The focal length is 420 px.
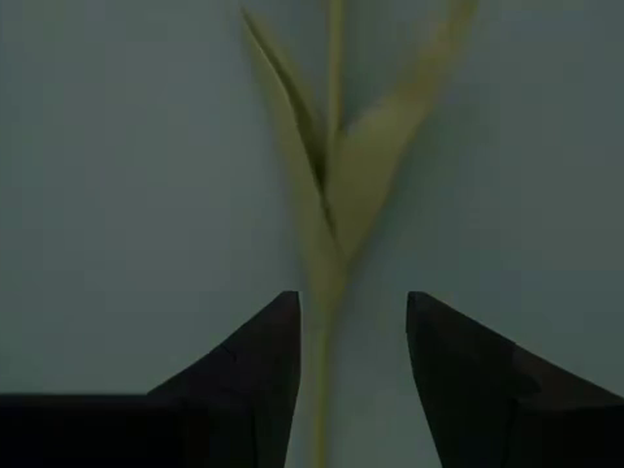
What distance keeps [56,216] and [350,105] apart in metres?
0.112

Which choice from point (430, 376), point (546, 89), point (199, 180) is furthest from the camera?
point (199, 180)

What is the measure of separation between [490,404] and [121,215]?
0.427ft

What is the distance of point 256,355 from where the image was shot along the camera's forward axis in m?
0.070

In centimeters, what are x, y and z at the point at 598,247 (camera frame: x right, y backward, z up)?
(8.2, -11.9, -0.4)

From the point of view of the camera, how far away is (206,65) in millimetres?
138

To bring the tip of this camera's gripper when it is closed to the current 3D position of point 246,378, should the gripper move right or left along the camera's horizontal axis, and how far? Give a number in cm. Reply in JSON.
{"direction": "left", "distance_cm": 2.2}

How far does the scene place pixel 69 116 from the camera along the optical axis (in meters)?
0.149

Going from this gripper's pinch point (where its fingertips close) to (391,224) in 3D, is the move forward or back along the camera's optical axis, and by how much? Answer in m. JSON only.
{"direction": "forward", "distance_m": 0.021}

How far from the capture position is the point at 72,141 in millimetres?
150

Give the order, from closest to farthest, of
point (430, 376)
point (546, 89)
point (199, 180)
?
point (430, 376) < point (546, 89) < point (199, 180)

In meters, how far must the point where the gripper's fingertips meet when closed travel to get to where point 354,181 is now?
0.040

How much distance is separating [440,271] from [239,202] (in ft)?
0.221

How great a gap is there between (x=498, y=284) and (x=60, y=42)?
16.7cm

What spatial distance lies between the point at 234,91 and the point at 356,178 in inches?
1.94

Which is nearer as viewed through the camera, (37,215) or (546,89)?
(546,89)

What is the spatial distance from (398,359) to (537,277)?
48mm

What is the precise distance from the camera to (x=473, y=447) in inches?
2.76

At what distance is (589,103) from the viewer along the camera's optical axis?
117 millimetres

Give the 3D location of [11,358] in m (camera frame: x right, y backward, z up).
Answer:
(-0.115, -0.161, -0.047)

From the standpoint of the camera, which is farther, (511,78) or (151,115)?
(151,115)

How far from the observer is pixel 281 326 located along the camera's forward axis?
0.082 metres

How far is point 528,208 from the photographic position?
12.2 cm

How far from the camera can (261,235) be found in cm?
13.8

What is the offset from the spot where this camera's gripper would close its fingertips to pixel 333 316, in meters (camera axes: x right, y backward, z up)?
(-0.005, -0.026, -0.007)

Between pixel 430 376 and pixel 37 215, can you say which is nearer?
pixel 430 376

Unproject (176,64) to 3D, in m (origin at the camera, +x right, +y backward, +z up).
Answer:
(-0.045, -0.140, 0.056)
